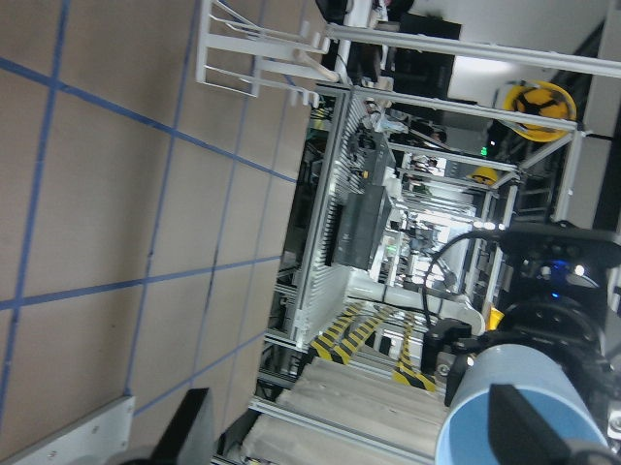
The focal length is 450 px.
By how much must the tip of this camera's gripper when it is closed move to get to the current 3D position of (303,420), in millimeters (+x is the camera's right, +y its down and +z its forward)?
(-43, 522, 1235)

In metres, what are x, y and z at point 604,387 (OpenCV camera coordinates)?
(0.195, 0.103, 0.300)

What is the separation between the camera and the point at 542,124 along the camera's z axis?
174.9 cm

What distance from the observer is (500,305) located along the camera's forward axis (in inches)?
15.12

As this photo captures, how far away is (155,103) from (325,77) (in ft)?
1.08

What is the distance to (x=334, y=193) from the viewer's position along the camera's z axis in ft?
6.75

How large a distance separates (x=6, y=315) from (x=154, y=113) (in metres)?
0.33

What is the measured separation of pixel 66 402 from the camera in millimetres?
609

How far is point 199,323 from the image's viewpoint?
0.96 m

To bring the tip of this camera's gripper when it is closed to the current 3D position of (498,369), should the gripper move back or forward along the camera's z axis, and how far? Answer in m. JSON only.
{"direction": "forward", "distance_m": 0.109}

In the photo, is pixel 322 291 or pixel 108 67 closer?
pixel 108 67

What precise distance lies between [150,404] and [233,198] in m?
0.44

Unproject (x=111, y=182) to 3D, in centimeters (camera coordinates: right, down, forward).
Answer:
(-26.7, -6.9, 59.4)

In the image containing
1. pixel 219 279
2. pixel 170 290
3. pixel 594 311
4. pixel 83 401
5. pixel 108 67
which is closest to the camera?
pixel 594 311

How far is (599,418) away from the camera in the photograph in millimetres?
304

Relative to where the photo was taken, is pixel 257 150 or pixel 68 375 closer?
pixel 68 375

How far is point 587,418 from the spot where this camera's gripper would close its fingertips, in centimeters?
15.0

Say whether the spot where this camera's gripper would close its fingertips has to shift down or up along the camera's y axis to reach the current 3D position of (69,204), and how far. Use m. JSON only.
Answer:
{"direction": "up", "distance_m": 0.093}

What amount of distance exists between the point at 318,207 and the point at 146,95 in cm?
138.3

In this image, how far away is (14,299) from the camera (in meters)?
0.49

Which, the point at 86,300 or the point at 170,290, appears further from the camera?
the point at 170,290

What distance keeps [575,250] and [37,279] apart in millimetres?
550

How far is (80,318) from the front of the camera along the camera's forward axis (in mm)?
598

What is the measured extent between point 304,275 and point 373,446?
82.9 cm

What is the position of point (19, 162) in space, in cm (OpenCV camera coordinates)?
(-29.8, -7.4, 45.6)

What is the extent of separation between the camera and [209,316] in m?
1.00

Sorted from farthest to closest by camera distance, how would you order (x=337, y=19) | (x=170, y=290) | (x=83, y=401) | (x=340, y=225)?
1. (x=340, y=225)
2. (x=337, y=19)
3. (x=170, y=290)
4. (x=83, y=401)
